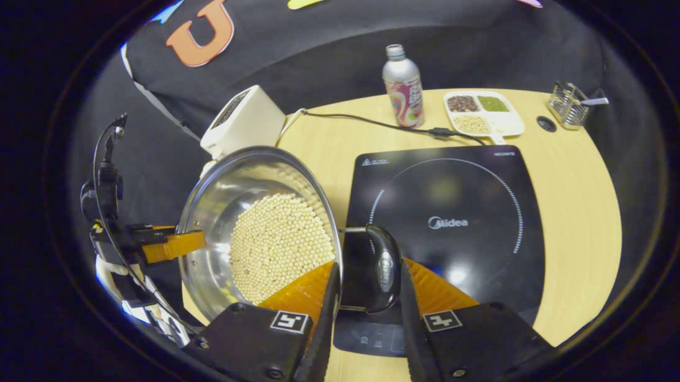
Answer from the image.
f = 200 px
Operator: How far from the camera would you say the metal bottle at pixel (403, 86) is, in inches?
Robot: around 11.0 inches
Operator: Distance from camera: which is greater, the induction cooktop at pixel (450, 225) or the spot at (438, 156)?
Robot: the spot at (438, 156)
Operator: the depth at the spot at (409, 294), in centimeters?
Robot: around 8.9 centimeters
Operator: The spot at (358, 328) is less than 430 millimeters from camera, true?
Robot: yes
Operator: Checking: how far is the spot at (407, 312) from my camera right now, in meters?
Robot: around 0.075 meters
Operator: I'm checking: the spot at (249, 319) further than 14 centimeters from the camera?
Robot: no
